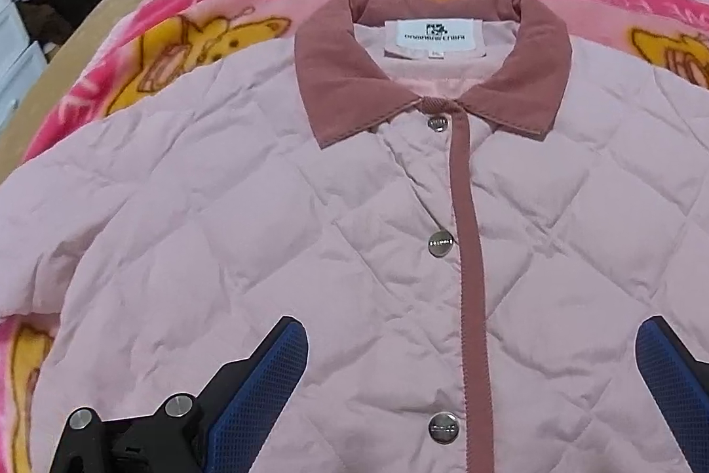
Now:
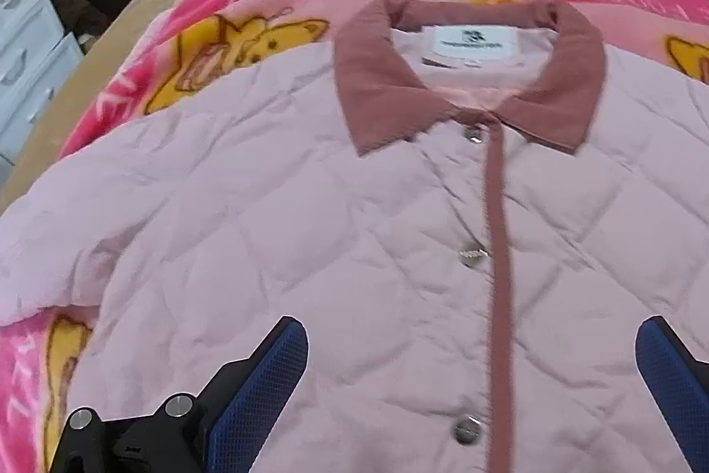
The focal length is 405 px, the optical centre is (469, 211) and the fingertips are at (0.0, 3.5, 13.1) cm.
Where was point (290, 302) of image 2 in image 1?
[253, 300]
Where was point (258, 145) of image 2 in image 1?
[219, 141]
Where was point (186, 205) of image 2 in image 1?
[147, 205]
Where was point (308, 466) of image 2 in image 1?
out of view
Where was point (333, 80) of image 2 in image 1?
[294, 74]
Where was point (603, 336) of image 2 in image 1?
[581, 323]
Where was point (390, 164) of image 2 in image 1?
[352, 156]
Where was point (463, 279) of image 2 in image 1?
[432, 270]
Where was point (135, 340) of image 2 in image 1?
[96, 346]
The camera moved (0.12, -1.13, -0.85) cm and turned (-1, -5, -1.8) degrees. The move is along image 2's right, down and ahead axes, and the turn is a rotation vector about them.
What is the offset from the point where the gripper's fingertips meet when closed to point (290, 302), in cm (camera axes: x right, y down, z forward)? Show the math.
In image 1: (253, 300)
Lens distortion: large, but it mostly cancels out here
Corrected for the turn = (253, 300) rotated by (1, 5, 1.8) degrees = (295, 283)
Disparity in y = 283 − 302 = -19 px
Pixels from centre = 283 − 211 = 72 px
Depth = (focal length × move down − pixels from centre × move ahead) / disparity = (405 × (-1.13) − 72 × (-0.85)) / (-19) = (-457.65 − (-61.2)) / (-19) = -396.45 / (-19) = 20.9 cm
Right of the camera ≈ -10.1 cm
Down from the camera ≈ 5.1 cm
Offset = (right, down, depth) − fingertips = (-10.1, 5.1, 20.9) − (0.0, 3.5, 13.1) = (-10.1, 1.6, 7.8) cm
Between the fingers? no
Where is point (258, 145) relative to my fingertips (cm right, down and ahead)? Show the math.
In image 1: (219, 141)
Lens distortion: too large to triangulate
Depth by eye ≈ 27.4 cm
Right of the camera ≈ -16.0 cm
Down from the camera ≈ -5.0 cm
Offset = (right, down, depth) − fingertips = (-16.0, -5.0, 27.4) − (0.0, 3.5, 13.1) = (-16.0, -8.5, 14.3) cm
Between the fingers? no
